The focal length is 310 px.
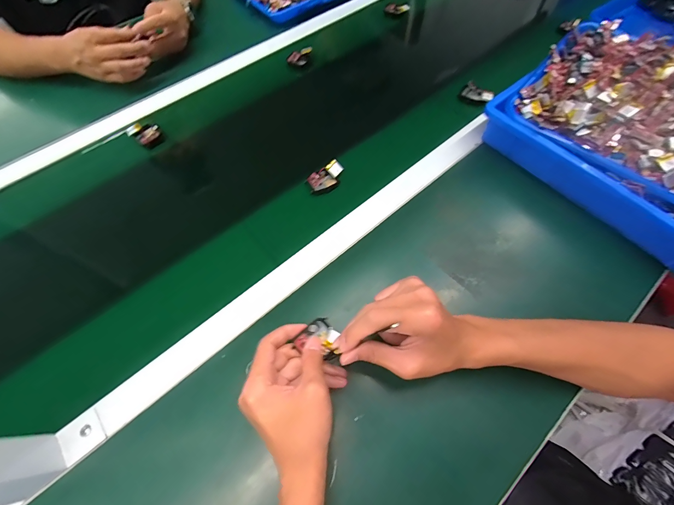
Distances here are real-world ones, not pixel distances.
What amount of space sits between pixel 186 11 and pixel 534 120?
682mm

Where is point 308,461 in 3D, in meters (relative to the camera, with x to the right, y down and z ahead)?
(-0.024, 0.174, 0.254)

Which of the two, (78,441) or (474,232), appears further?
(474,232)

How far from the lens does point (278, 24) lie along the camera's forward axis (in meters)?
0.683

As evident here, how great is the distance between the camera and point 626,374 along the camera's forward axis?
11.63 inches

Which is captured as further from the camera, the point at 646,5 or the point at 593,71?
the point at 646,5

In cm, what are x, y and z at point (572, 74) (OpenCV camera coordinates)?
(33.8, -25.4, 43.7)

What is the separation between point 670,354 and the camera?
11.47 inches

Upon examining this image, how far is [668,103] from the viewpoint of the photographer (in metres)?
0.389

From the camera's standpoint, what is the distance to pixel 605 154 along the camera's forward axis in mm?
395

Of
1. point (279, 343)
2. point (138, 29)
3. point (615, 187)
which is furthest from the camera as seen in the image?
point (138, 29)

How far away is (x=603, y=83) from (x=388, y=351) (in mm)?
469

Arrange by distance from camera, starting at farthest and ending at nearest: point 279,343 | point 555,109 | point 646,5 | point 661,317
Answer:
point 661,317, point 646,5, point 555,109, point 279,343

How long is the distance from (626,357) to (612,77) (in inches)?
14.62

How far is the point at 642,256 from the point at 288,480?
0.505 meters

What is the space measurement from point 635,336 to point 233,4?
36.39 inches

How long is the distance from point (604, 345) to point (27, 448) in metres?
0.555

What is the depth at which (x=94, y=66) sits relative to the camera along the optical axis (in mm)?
538

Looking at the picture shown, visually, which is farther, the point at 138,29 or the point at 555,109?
the point at 138,29

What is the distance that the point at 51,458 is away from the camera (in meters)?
0.297

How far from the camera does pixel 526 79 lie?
0.485 m

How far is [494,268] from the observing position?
1.312 ft

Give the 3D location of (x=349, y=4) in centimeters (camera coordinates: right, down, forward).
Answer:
(3.0, -60.1, 74.1)
